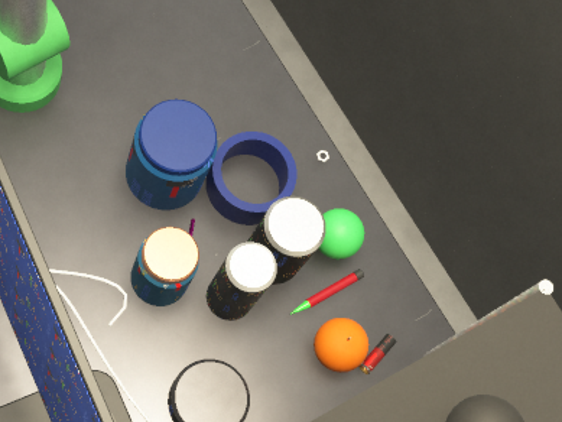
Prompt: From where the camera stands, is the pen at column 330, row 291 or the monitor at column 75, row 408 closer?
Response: the monitor

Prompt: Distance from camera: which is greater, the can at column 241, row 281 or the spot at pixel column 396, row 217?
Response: the spot at pixel column 396, row 217

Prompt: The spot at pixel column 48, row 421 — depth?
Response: 1.29 meters

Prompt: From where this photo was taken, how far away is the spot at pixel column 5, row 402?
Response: 1.29 meters

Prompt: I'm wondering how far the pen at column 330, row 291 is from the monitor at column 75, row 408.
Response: 0.49 meters

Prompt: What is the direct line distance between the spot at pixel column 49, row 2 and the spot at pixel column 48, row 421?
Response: 0.44 meters

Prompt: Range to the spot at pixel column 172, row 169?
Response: 1.28 meters

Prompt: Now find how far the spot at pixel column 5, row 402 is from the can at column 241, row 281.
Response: 0.29 meters

